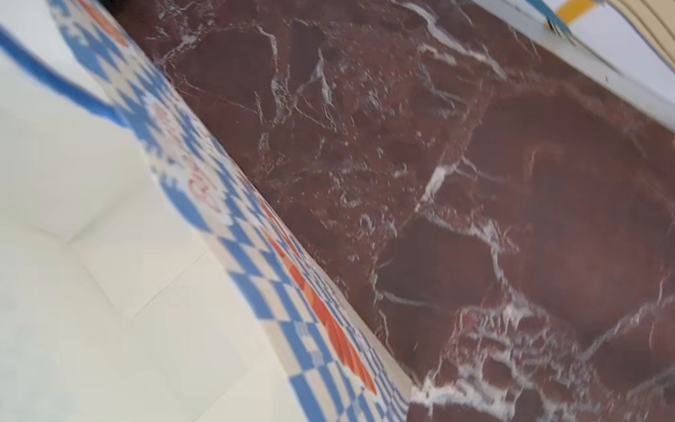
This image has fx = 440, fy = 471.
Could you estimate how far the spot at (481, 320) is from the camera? Estimated at 349 mm.
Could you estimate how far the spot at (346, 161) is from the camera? Estimated at 400 mm.
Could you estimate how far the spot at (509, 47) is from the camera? Estimated at 413 mm.
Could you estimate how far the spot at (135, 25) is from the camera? Estimated at 463 mm.
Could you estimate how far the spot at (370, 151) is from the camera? Estimated at 400 mm.
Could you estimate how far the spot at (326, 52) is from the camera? Estimated at 433 mm.
